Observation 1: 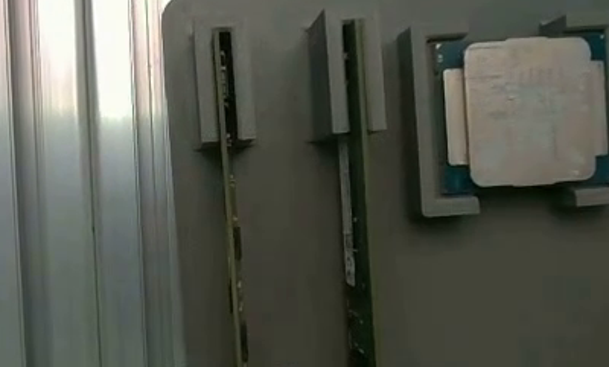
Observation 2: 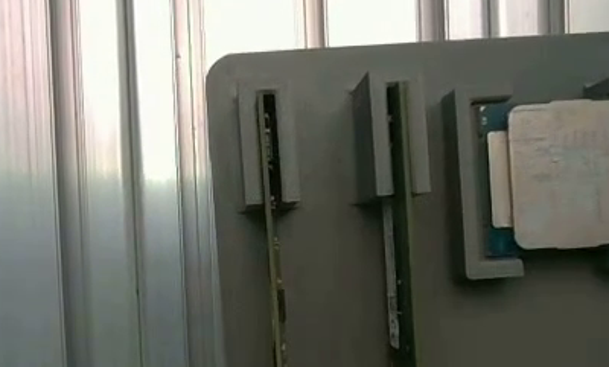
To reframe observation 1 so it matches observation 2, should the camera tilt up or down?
Up
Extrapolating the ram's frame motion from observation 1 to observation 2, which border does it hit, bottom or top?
Bottom
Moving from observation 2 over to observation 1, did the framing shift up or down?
Down
